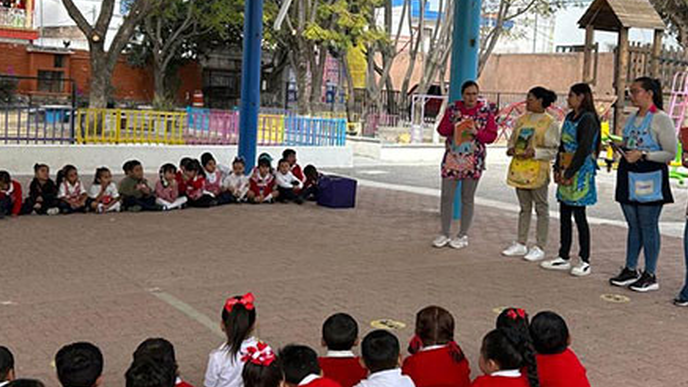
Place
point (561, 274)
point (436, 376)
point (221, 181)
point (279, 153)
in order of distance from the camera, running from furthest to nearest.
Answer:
1. point (279, 153)
2. point (221, 181)
3. point (561, 274)
4. point (436, 376)

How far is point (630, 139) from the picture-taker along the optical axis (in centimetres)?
825

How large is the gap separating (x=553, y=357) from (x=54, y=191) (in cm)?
889

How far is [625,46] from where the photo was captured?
21.5 m

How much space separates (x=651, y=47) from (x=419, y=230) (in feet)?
42.7

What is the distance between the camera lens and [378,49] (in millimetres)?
29642

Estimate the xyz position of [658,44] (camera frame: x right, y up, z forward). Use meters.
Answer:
(7.01, 3.31, 21.74)

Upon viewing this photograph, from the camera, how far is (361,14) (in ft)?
91.3

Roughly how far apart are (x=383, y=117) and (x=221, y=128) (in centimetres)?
975

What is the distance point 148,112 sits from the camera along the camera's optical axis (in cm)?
1927

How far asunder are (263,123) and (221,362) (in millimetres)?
16703

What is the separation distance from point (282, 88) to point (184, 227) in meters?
26.3

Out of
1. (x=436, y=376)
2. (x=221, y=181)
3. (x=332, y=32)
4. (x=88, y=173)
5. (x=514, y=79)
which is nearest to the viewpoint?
(x=436, y=376)

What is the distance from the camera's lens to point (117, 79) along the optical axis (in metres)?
35.9

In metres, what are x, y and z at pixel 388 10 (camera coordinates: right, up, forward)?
(1.30, 5.38, 28.98)

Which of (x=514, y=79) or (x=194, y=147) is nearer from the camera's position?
(x=194, y=147)

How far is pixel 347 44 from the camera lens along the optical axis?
2799 centimetres

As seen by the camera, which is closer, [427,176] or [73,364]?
[73,364]

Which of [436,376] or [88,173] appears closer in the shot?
[436,376]

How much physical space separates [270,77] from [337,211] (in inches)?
968

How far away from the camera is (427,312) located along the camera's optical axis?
4635mm

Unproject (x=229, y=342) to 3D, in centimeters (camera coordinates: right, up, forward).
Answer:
(-56, -72, 472)

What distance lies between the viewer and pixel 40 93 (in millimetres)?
29134
